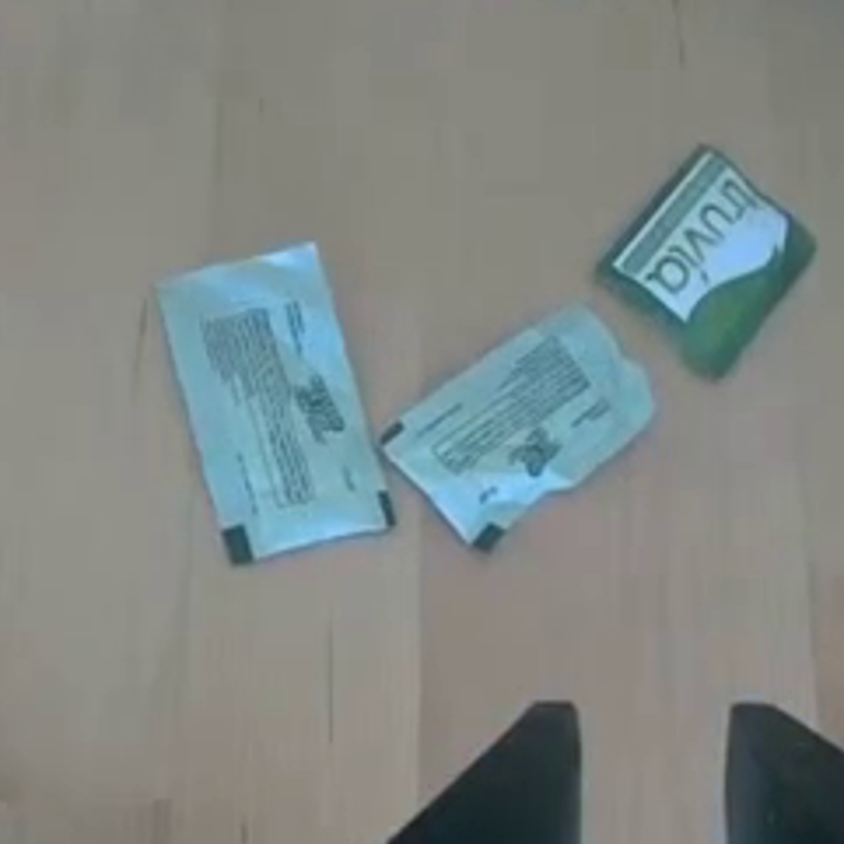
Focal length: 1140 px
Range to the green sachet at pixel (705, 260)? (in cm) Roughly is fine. 28 centimetres
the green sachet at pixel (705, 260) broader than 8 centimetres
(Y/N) N
